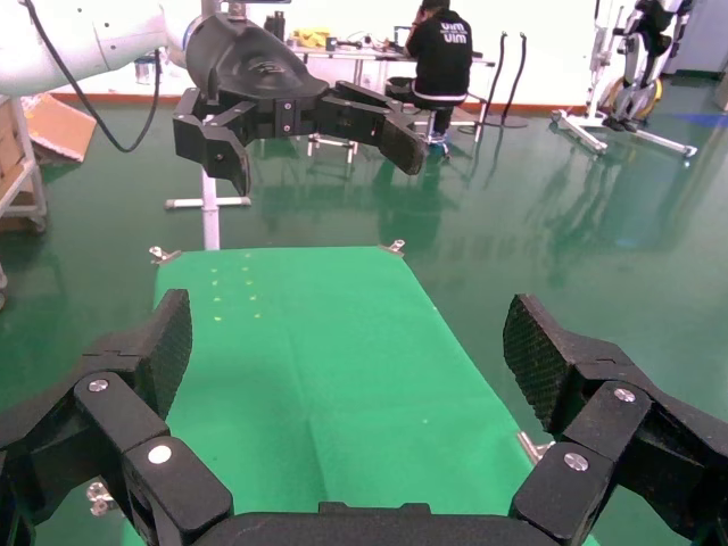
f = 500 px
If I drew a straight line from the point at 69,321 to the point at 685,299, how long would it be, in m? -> 3.19 meters
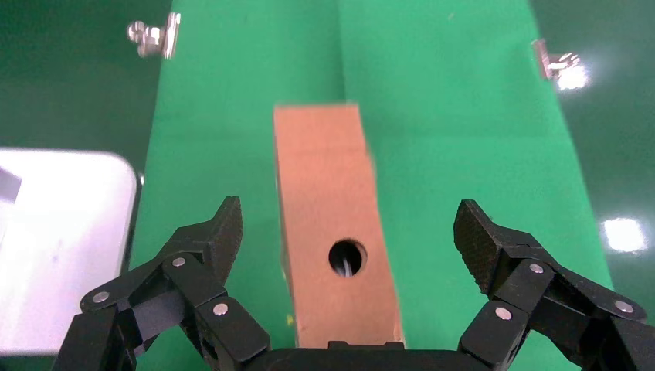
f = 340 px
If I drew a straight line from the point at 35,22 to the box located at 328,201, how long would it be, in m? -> 0.69 meters
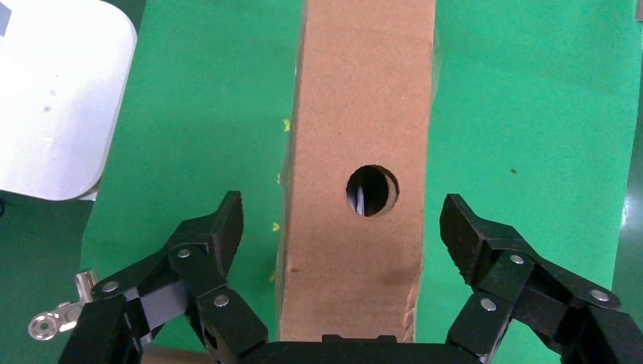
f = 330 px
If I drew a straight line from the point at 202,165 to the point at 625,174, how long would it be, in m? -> 0.51 meters
